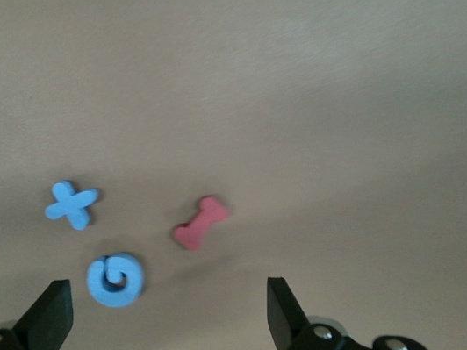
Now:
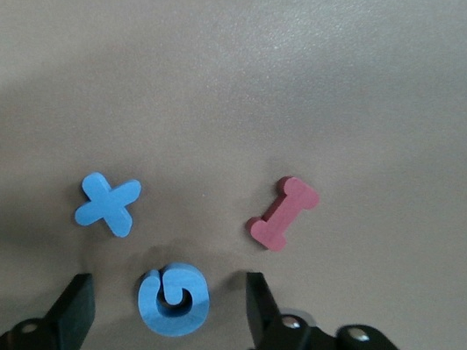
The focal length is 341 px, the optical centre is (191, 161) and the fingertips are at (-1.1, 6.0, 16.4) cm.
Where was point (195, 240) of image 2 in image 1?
[134, 237]
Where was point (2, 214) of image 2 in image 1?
out of view
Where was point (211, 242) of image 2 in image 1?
[145, 239]
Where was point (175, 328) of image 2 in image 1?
[114, 300]
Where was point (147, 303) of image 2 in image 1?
[94, 281]
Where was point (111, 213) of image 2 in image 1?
[72, 212]
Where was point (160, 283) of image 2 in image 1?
[103, 266]
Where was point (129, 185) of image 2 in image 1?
[87, 192]
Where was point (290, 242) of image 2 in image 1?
[203, 245]
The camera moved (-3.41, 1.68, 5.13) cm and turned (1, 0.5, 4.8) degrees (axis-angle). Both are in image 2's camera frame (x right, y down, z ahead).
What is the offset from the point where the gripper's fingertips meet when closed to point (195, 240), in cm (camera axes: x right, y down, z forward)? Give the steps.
Same point in image 1: (134, 237)
Lens distortion: small
Without the rotation = (134, 237) rotated by (-1, -0.5, -4.8) degrees = (138, 248)
Shift in x = 138 − 195 = -57 px
Pixels from centre = 138 − 191 = -53 px
Depth = (focal length × move right − pixels from centre × move ahead) / shift = (341 × (-3.41) − (-53) × 5.13) / (-57) = (-1162.81 − (-271.89)) / (-57) = -890.92 / (-57) = 15.6 cm
Right of the camera = (x − centre x) × depth / focal length = (195 − 191) × 15.6 / 341 = 0.2 cm
Down from the camera = (y − centre y) × depth / focal length = (240 − 161) × 15.6 / 341 = 3.6 cm
From the fingertips = (right, down, depth) − fingertips = (0.2, 3.6, 15.6) − (-1.1, 6.0, 16.4) = (1.3, -2.4, -0.8) cm
If I closed now, would that point be between the fingertips? no
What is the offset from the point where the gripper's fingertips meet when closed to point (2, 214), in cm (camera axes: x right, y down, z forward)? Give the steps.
Same point in image 1: out of view, so can't triangulate
Depth by eye ≈ 15.2 cm
Right of the camera = (x − centre x) × depth / focal length = (2 − 191) × 15.2 / 341 = -8.4 cm
Down from the camera = (y − centre y) × depth / focal length = (214 − 161) × 15.2 / 341 = 2.4 cm
From the fingertips = (right, down, depth) − fingertips = (-8.4, 2.4, 15.2) − (-1.1, 6.0, 16.4) = (-7.3, -3.6, -1.2) cm
If I closed now, would that point be between the fingertips? no
